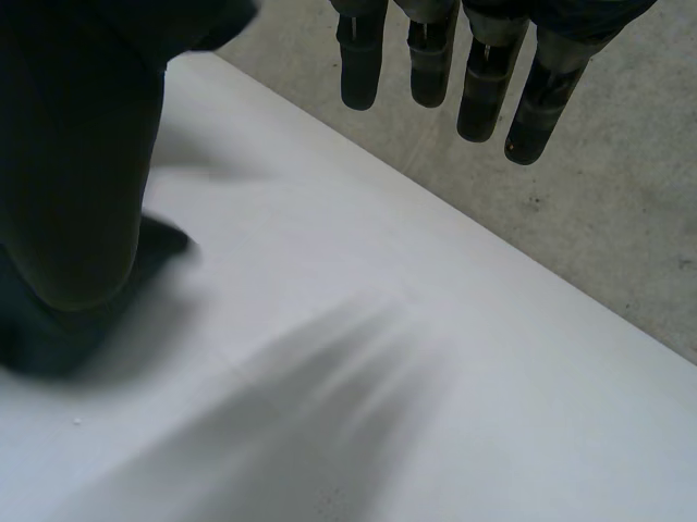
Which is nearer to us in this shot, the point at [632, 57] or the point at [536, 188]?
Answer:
point at [632, 57]
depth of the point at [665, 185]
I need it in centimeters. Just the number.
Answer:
55.3
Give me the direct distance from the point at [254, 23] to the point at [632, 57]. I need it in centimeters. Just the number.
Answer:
65.3
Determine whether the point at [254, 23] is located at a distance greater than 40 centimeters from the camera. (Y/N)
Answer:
Y.
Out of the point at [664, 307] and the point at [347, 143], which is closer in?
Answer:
point at [664, 307]
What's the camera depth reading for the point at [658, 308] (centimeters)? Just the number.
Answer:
58.8
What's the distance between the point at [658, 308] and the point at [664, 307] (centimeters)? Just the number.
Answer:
0.8
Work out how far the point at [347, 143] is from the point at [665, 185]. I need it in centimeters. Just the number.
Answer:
46.2
